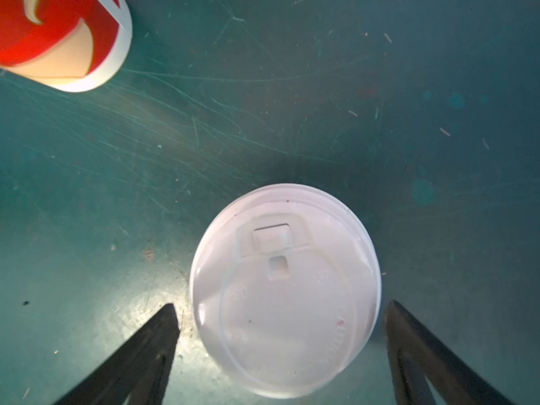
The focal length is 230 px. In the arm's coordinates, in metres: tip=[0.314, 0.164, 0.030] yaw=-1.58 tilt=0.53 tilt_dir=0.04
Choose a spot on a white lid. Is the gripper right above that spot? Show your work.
White lid: pixel (285, 279)
Spot straight below the gripper: (275, 321)
Gap right in the image ~ 0.004 m
Gap up in the image ~ 0.016 m
Image right, in the arm's axes = (cos(yaw), sin(yaw)) = (cos(-1.58), sin(-1.58)) = (-0.009, -1.000)
Image up, in the arm's axes = (-sin(yaw), cos(yaw)) = (1.000, -0.009)
Move = gap right * image right + gap up * image up = 0.004 * (-0.009, -1.000) + 0.016 * (1.000, -0.009) = (0.016, -0.004) m
New position = tip + move = (0.314, 0.164) + (0.016, -0.004) = (0.330, 0.160) m
Distance to move = sqrt(0.016**2 + (-0.004)**2) = 0.016 m
Lined up (within 0.02 m)? 0.016 < 0.02, so yes
